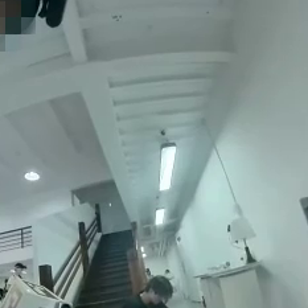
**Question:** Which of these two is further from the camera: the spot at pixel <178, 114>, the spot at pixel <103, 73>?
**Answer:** The spot at pixel <178, 114>.

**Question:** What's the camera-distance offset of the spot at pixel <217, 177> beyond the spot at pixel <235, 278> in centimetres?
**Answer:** Around 137 centimetres.

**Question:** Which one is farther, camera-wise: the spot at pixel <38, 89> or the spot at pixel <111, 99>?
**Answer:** The spot at pixel <111, 99>.

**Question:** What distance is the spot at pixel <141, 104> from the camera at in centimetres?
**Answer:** Around 238 centimetres.

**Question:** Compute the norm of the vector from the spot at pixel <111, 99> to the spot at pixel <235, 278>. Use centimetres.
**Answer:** Around 191 centimetres.

